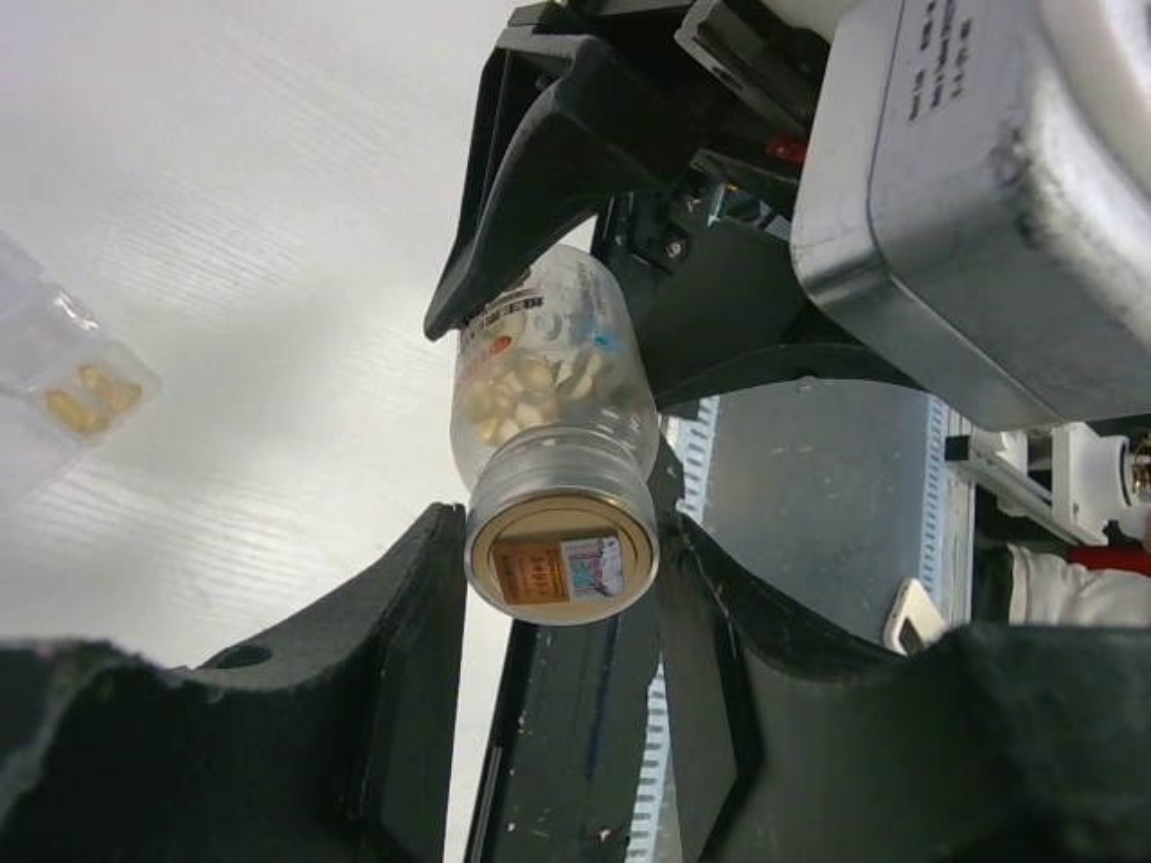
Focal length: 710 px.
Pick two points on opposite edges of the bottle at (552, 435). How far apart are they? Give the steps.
Physical size ≈ 5.1 cm
Endpoints: (452, 435), (659, 435)
Apparent size = 659 - 452 = 207 px
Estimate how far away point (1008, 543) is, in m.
0.960
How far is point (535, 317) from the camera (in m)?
0.172
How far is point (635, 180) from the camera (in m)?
0.113
